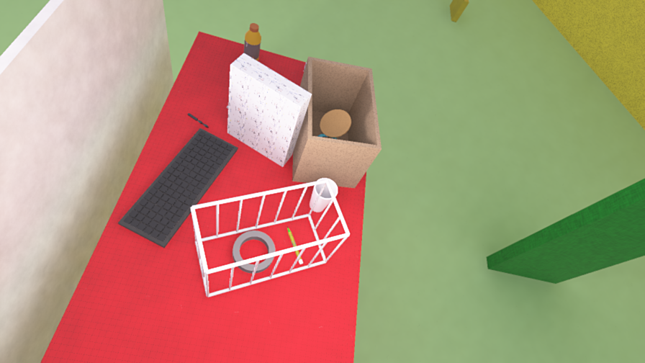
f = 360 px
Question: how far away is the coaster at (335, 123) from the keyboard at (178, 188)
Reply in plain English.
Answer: About 491 mm, straight-line.

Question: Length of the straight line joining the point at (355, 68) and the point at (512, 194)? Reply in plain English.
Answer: That's roughly 1775 mm.

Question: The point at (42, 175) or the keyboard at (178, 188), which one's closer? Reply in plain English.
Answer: I'd say the point at (42, 175).

